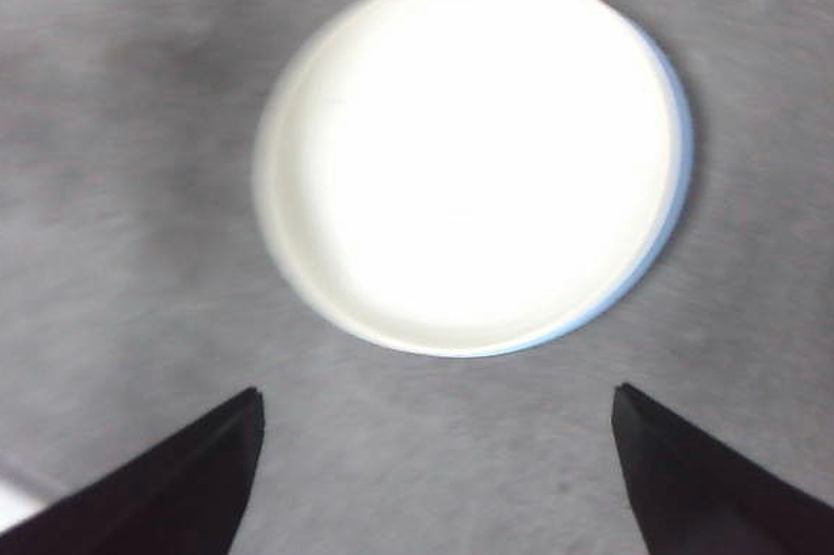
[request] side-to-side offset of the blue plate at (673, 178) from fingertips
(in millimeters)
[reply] About 109 mm right, I think.
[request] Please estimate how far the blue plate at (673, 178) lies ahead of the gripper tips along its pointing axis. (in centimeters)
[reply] 18.9 cm forward.
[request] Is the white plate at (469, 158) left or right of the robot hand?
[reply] Right, judging by the image.
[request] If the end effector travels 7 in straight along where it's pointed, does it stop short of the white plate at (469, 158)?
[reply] yes
